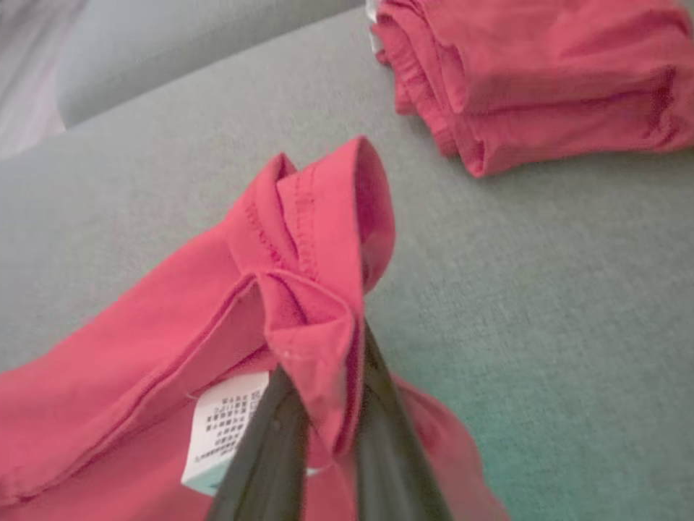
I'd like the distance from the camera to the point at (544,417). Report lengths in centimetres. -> approximately 13.5 cm
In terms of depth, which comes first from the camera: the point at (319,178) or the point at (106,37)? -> the point at (319,178)
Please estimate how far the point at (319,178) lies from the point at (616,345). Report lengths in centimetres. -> approximately 13.4 cm
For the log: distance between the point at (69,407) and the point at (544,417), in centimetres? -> approximately 20.8 cm
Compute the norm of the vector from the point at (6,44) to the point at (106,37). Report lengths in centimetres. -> approximately 241.6 cm
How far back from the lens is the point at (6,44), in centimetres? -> approximately 198.2 cm
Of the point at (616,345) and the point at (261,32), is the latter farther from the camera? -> yes
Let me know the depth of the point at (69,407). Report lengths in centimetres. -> approximately 15.3 cm
